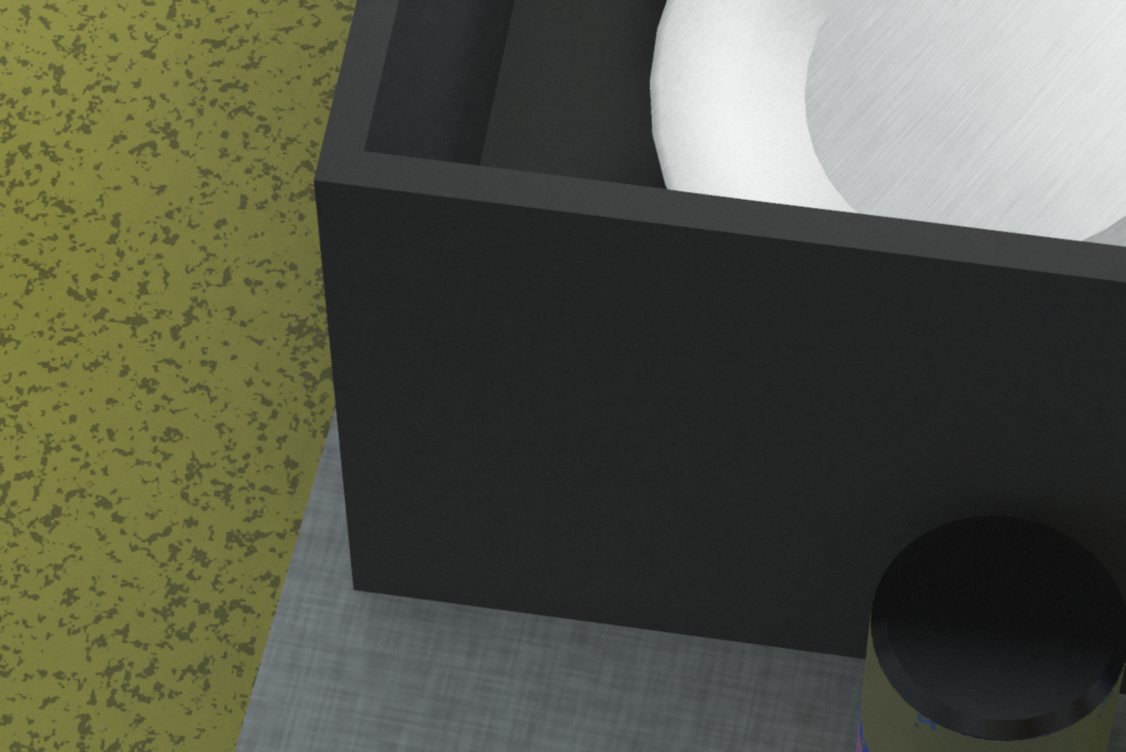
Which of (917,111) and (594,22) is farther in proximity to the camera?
(594,22)

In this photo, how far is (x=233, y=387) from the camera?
136.4 cm

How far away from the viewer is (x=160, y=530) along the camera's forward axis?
133.4 centimetres

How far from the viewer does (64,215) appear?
1.40 metres

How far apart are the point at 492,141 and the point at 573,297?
0.26m

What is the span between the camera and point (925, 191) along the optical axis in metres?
1.32

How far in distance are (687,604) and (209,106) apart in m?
0.27

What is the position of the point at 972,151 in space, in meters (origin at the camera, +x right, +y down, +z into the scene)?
(0.130, -0.071, 1.319)

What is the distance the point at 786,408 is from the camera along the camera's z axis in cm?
119.3

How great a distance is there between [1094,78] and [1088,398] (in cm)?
18.7

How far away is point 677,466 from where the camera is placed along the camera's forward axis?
122.9cm

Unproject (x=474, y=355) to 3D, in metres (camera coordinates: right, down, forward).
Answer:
(-0.025, -0.006, 1.196)

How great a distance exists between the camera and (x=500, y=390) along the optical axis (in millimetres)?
1210

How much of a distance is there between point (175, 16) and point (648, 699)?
12.50 inches

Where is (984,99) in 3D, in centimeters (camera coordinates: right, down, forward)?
(13.5, -8.8, 132.6)

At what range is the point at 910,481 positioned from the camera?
1.22m

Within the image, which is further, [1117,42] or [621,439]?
[1117,42]

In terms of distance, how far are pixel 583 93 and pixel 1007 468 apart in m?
0.28

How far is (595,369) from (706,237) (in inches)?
3.08

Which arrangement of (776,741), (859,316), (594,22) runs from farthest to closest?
(594,22)
(776,741)
(859,316)

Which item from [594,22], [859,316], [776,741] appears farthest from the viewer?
[594,22]

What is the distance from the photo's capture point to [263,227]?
55.10 inches
